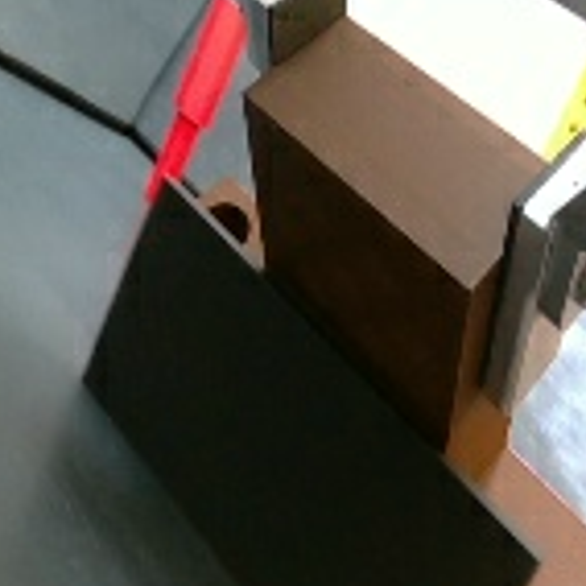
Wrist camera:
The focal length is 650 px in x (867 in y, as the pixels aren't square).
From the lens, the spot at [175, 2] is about 580 mm away.
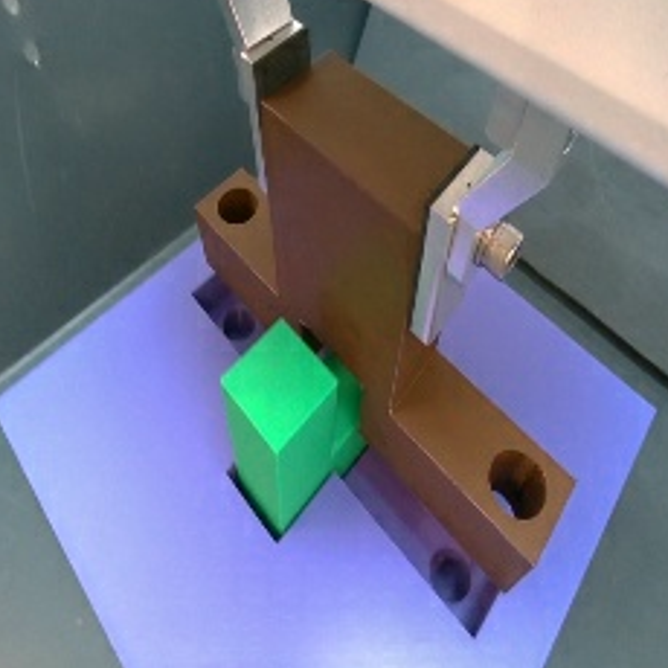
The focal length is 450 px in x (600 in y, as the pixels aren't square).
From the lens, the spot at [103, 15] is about 261 mm away.
